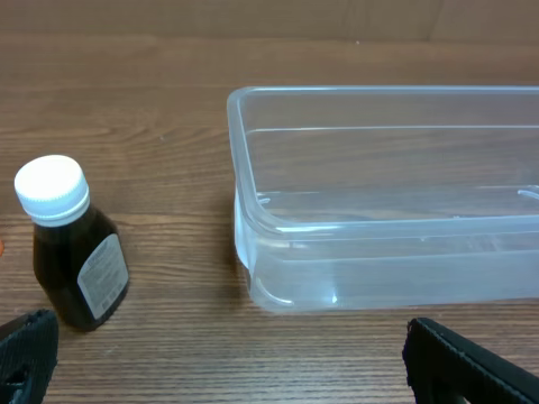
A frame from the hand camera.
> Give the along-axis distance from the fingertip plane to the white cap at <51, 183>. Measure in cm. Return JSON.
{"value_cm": 7.8}
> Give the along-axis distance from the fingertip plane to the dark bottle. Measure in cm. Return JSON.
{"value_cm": 8.3}
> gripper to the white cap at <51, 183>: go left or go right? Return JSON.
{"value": "left"}
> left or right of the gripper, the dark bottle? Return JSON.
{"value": "left"}
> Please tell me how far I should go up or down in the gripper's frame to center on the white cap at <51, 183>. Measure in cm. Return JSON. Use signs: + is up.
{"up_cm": 0.9}
